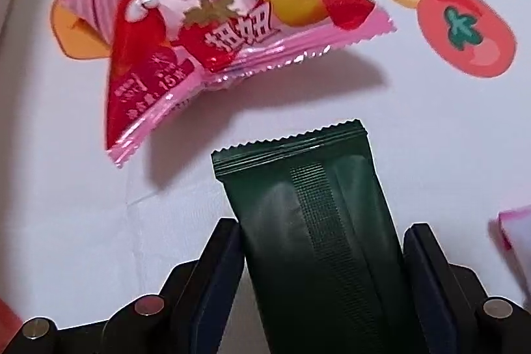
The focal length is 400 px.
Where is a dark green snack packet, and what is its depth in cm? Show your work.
Location: (319, 241)
Edge pixels: (255, 294), (400, 251)
Apparent span = sqrt((400 - 255)^2 + (294 - 251)^2) = 151 px
True span: about 4.2 cm
Depth = focal length * true span / apparent span = 400 * 4.2 / 151 = 11.1 cm
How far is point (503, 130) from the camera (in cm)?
17.7
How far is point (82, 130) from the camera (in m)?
0.167
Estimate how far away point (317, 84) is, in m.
0.180
